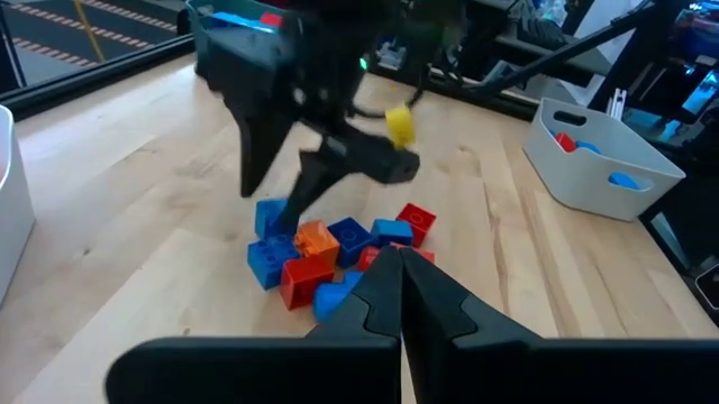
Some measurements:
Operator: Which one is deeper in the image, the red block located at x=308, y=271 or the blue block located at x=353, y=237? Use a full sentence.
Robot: Comparing the blue block located at x=353, y=237 with the red block located at x=308, y=271, the object at greater depth is the blue block.
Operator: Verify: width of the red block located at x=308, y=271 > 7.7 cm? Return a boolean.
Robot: false
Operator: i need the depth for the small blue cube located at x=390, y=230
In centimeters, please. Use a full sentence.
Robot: In camera coordinates, the small blue cube located at x=390, y=230 has a depth of 30.7 cm.
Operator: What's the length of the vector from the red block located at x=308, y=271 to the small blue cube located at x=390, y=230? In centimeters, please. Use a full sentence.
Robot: The small blue cube located at x=390, y=230 lies at a distance from the red block located at x=308, y=271 of about 8.4 cm.
